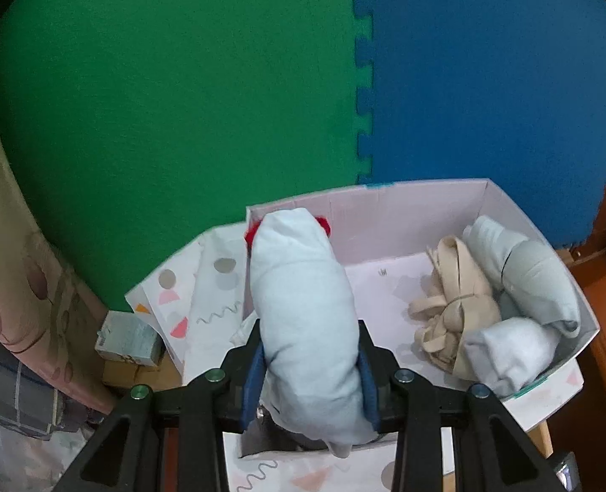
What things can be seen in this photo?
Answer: An open box with rolled cloths and a beige bundle, a black gripper, green and blue foam mats, a patterned curtain-like fabric and a small pale box.
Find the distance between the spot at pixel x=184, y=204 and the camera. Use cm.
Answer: 41.4 cm.
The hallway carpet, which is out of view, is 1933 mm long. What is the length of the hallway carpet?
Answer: 1933 mm
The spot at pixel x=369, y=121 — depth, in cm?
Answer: 36.5 cm.
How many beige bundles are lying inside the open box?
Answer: One
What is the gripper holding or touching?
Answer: A rolled white cloth
